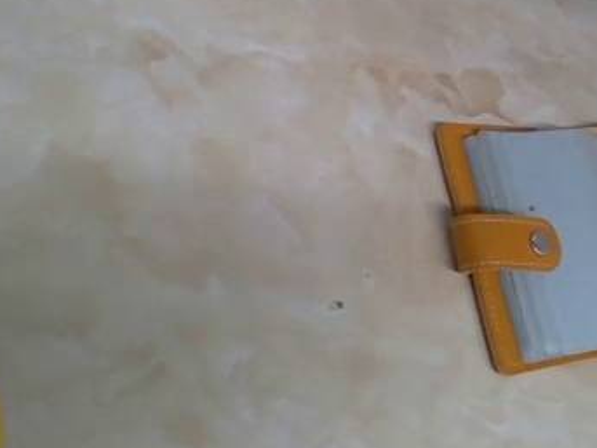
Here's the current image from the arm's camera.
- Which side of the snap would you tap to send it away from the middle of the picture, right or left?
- left
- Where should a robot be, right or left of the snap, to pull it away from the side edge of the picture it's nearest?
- left
